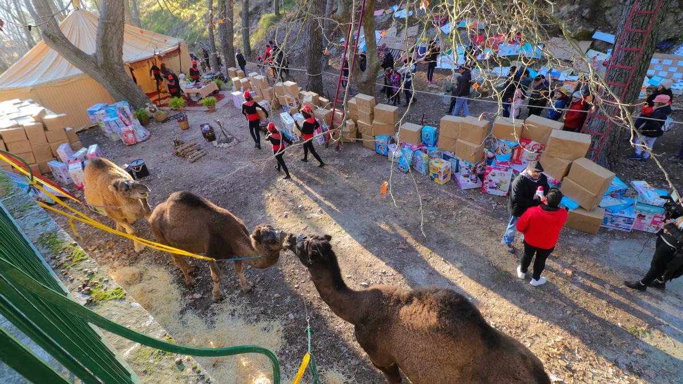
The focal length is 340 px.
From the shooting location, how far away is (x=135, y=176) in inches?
377

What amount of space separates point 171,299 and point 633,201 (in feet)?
29.8

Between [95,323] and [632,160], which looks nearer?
[95,323]

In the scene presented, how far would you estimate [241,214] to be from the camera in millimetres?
8172

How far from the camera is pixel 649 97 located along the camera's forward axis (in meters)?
8.87

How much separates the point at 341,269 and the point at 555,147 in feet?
16.1

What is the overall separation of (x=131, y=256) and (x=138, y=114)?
8.11 meters

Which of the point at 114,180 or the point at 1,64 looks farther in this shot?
the point at 1,64

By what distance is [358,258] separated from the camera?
6.60 m

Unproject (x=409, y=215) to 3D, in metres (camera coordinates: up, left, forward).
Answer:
(-0.52, -1.52, 7.57)

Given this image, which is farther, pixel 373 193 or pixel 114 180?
pixel 373 193

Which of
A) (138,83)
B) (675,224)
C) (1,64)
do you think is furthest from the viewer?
(1,64)

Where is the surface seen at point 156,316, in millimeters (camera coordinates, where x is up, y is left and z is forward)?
(-2098, 3119, 5715)

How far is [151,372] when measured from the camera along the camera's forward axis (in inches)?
97.0

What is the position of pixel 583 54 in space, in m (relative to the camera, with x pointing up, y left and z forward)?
(1.09, -1.91, 2.69)

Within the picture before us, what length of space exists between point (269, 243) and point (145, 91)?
1547 cm

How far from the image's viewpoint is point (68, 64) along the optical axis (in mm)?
13570

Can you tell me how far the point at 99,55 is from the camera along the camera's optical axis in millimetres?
12852

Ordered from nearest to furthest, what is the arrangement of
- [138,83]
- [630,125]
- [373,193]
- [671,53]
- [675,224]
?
[630,125], [675,224], [373,193], [671,53], [138,83]

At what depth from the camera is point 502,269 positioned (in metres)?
6.07

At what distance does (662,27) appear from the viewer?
13141 mm

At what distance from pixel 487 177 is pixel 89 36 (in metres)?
17.3

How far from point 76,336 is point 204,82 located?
16.3 metres
